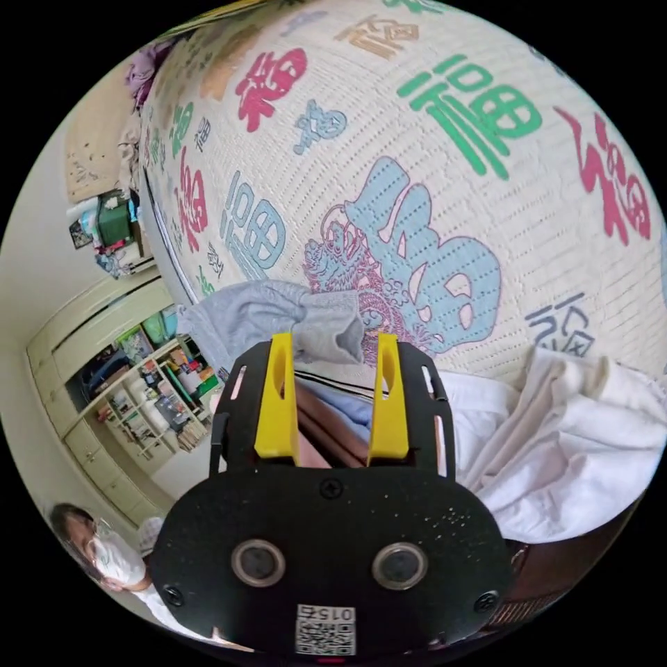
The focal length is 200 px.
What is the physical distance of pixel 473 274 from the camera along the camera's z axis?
152 mm

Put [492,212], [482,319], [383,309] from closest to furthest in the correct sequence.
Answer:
[492,212] < [482,319] < [383,309]

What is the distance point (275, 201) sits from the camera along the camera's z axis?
0.23 m

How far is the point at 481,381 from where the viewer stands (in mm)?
196

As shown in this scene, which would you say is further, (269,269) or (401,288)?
(269,269)

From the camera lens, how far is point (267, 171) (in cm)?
20.9

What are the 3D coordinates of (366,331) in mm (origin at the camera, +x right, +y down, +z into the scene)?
(41, -12, 262)

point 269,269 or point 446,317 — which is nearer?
point 446,317

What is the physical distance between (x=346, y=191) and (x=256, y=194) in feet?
0.54

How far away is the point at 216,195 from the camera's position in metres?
0.29

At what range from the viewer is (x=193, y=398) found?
107.46 inches

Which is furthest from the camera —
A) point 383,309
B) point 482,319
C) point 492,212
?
point 383,309

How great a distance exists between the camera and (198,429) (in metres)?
2.55

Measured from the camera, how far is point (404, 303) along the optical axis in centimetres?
21.2

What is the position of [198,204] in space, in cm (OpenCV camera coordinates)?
(-33.8, -33.0, 34.2)

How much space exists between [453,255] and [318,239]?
6.28 inches

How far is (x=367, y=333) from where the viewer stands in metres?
0.26

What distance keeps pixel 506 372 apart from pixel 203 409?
368.9 cm

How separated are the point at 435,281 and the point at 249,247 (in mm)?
309

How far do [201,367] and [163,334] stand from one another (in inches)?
35.05

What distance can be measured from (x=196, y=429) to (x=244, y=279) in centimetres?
339.4

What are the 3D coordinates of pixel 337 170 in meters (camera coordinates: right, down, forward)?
(0.001, -0.184, 0.168)

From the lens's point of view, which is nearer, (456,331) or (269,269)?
(456,331)
